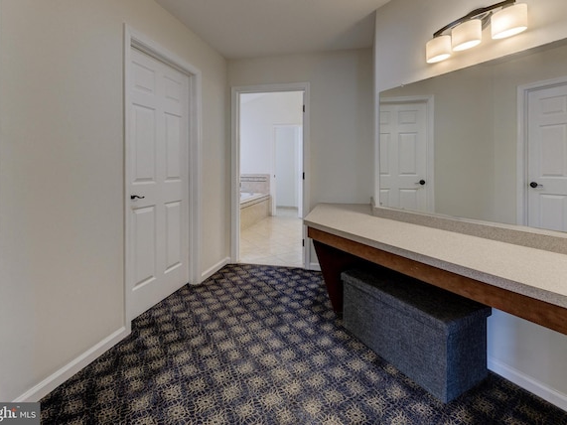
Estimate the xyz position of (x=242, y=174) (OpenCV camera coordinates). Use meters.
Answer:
(-1.02, -0.97, 7.49)

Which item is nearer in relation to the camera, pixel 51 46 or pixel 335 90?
pixel 51 46

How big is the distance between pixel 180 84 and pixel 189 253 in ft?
4.90

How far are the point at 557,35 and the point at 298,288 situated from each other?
2.28 m

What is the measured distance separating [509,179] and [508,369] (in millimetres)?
934

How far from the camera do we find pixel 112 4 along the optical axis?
175 cm

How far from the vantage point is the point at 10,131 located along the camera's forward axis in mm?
1229

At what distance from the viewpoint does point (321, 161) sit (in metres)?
3.09

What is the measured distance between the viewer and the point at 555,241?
1167 mm

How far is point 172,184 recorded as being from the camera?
2.50m

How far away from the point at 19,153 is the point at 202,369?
4.27 ft

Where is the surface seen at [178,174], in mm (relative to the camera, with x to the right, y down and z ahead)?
(-910, -331, 2580)

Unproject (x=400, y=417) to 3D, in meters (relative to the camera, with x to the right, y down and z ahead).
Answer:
(0.49, 0.86, 1.23)

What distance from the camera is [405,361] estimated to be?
1.48m

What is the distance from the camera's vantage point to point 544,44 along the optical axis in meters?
1.23

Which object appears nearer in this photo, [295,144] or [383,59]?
[383,59]

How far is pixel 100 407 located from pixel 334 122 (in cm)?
281

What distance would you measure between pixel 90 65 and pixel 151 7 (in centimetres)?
81

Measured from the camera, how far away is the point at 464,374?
1351mm

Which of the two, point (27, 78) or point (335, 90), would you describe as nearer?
point (27, 78)

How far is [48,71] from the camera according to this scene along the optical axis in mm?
1382

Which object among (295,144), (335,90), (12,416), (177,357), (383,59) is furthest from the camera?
(295,144)

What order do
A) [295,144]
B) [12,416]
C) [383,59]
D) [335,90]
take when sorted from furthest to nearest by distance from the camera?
[295,144] > [335,90] > [383,59] > [12,416]
